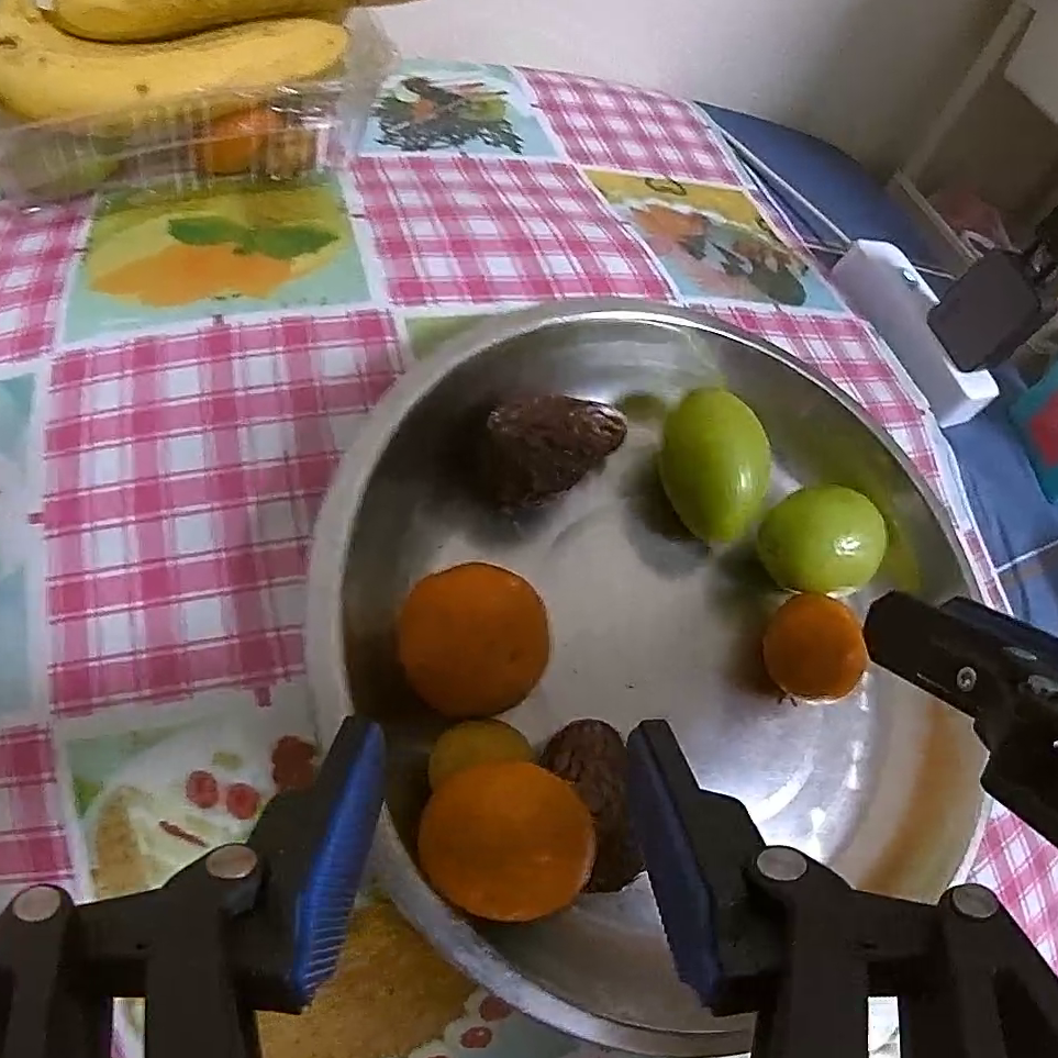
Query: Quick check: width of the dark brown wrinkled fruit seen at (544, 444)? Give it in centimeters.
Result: 3.0 cm
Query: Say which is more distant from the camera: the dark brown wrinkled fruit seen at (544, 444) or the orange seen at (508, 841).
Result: The dark brown wrinkled fruit
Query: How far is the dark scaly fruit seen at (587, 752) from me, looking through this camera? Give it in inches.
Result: 6.6 in
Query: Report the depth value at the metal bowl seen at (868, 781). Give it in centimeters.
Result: 20.5 cm
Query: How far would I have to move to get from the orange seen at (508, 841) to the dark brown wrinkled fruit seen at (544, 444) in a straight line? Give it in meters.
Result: 0.114 m
